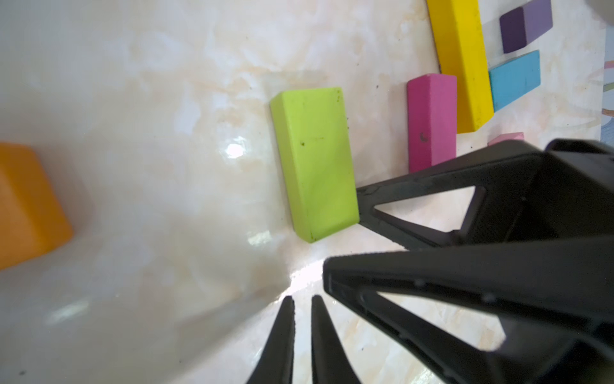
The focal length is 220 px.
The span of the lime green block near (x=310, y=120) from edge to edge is 3.1 cm.
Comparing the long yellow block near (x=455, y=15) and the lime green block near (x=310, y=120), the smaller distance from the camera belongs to the lime green block.
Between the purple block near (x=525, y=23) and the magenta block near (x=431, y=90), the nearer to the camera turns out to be the magenta block.
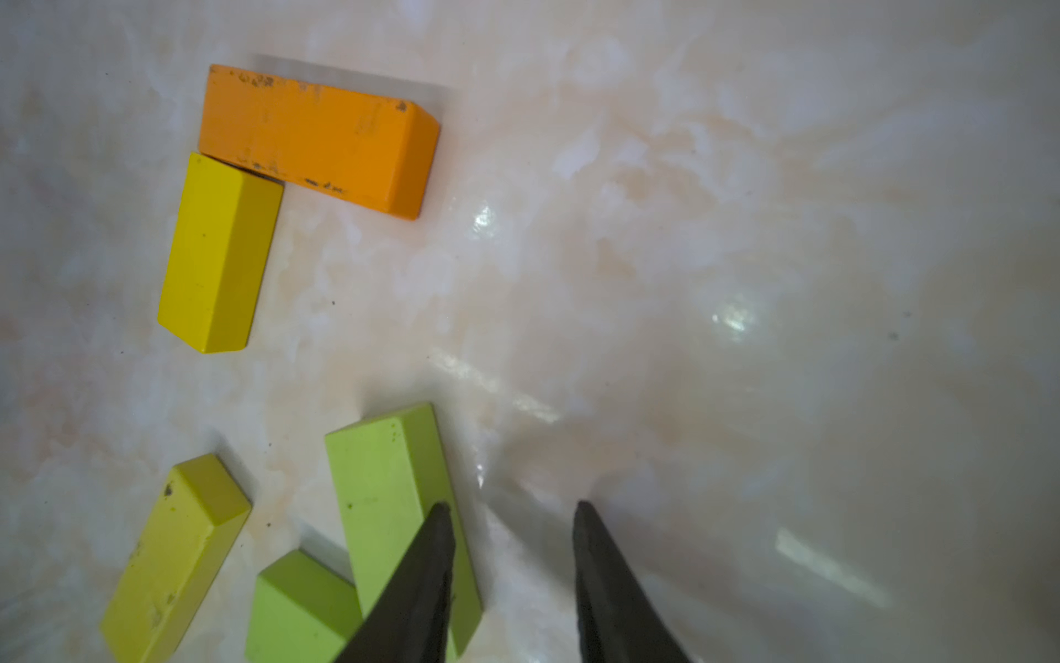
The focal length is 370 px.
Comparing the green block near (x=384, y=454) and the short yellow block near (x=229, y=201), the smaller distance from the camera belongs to the green block.
